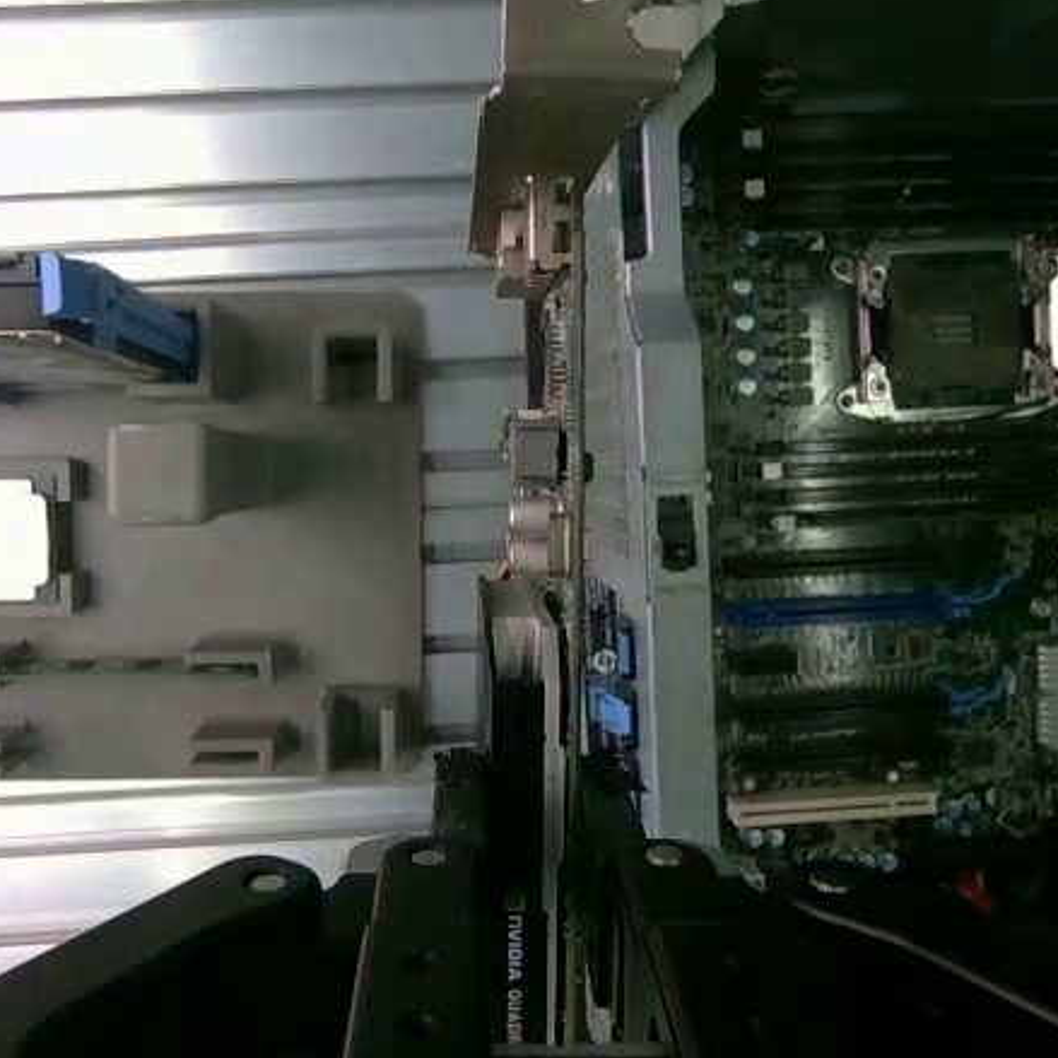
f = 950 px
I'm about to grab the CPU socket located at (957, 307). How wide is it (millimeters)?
81mm
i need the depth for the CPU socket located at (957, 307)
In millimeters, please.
399mm
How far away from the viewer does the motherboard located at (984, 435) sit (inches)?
15.8in
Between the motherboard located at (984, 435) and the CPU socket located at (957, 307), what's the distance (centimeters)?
5.5cm
